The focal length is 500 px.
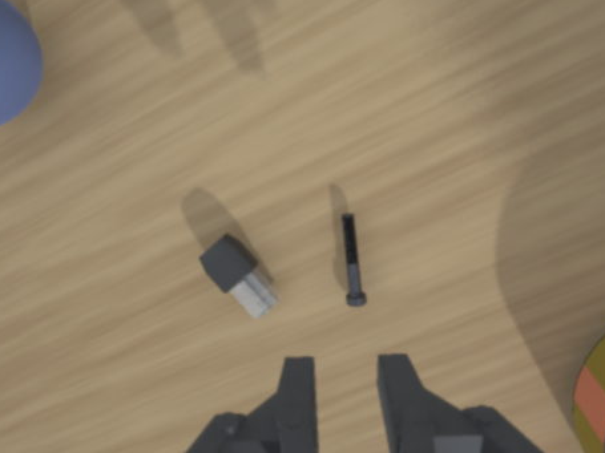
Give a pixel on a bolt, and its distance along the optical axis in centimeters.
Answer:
[353,263], 18.6 centimeters

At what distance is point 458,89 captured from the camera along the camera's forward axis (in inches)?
6.69

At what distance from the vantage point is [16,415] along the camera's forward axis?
0.774 ft

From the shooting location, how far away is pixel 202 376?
0.704ft

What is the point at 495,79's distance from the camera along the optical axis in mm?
167

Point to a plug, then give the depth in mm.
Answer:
(238, 275), 187 mm

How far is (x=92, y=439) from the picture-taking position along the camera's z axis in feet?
0.761

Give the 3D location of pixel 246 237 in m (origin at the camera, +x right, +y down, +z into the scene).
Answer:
(-0.022, 0.004, 0.196)

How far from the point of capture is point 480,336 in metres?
0.191

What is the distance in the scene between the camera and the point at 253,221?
0.194 m

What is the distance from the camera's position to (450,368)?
0.196 metres
